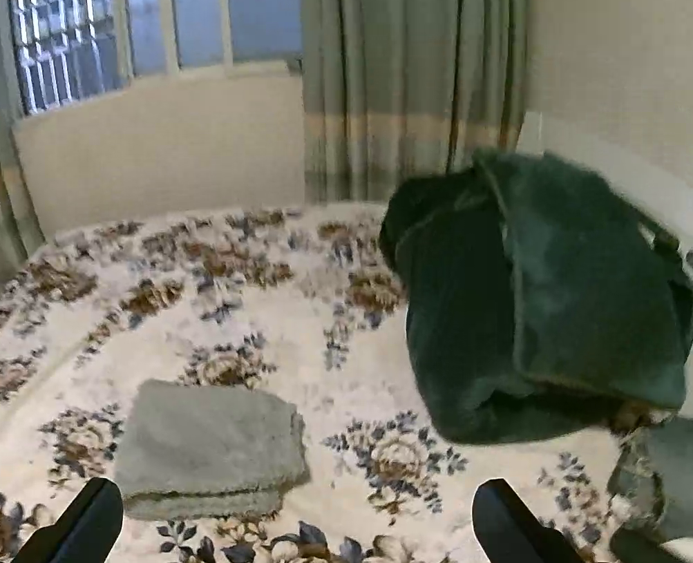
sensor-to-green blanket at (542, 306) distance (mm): 650
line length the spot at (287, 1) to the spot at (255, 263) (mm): 1207
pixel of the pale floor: Not visible.
